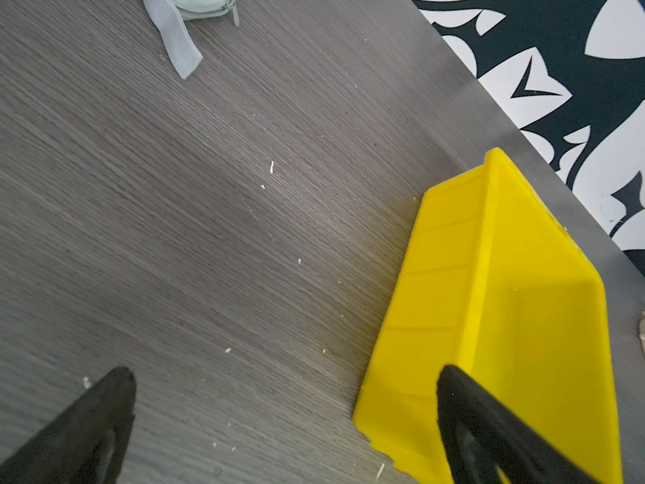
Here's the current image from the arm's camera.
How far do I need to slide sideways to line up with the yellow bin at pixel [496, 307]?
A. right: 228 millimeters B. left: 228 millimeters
A. right: 228 millimeters
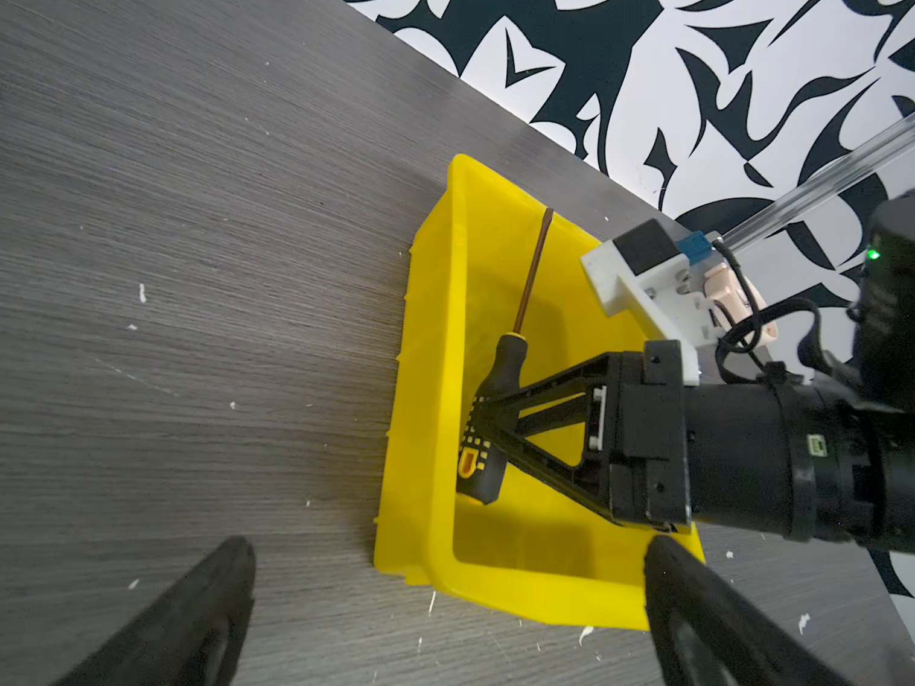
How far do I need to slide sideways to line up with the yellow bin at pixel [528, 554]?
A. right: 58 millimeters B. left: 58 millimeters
A. right: 58 millimeters
